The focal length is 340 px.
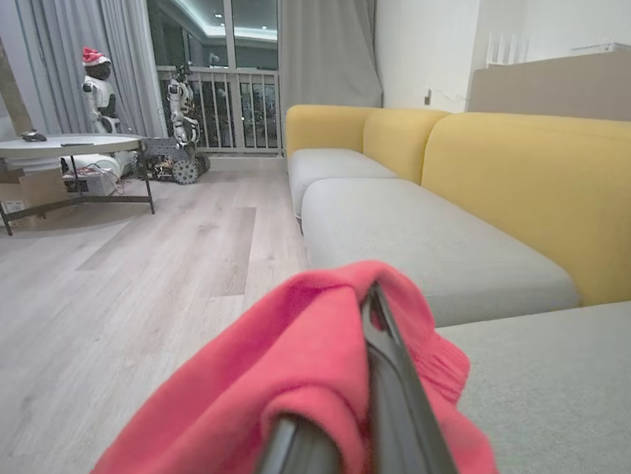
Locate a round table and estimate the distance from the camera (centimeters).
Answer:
[63,150], 191.3 centimeters

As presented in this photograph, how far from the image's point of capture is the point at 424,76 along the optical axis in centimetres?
228.4

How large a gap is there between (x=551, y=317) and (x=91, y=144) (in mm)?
2277

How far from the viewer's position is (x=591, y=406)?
37.4 centimetres

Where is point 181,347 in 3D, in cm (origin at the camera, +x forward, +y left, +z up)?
(106.6, 39.4, -33.1)

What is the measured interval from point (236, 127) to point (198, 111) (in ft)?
1.379

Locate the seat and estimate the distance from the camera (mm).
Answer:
(600, 391), 394 mm

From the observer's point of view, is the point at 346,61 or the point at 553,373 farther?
the point at 346,61

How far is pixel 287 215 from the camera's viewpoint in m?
2.235

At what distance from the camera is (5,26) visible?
7.914ft

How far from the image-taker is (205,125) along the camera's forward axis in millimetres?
3603

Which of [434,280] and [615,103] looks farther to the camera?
[615,103]

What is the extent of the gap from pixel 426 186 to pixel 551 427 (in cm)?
140.7

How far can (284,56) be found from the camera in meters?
3.286

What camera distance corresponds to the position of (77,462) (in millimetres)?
741

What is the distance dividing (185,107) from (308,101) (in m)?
1.120

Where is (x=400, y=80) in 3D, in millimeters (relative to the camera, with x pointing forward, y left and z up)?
(2730, -701, 1293)

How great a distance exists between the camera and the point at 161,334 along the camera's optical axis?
3.708 ft

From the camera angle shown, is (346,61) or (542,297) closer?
(542,297)
